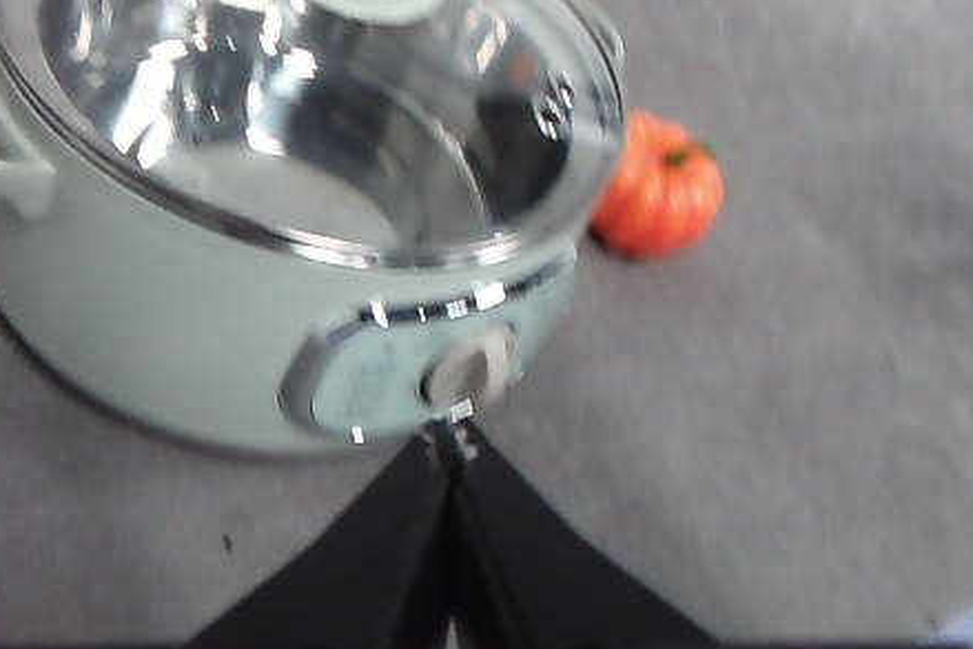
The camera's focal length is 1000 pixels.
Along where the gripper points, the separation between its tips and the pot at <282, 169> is 370 mm.
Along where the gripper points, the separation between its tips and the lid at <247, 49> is 361 mm.
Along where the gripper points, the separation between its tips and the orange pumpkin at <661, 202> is 392 mm.
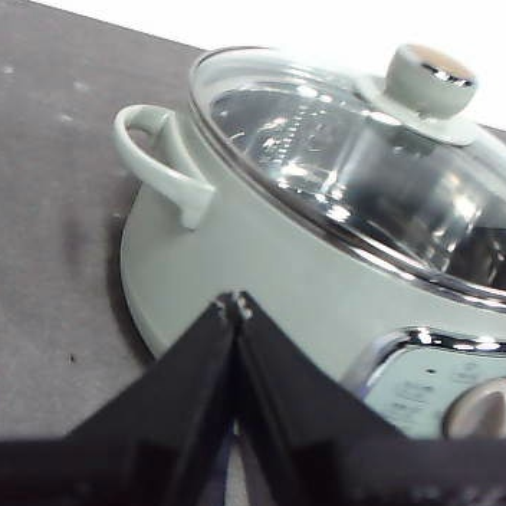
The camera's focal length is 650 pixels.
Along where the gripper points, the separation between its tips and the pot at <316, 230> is 122 mm.
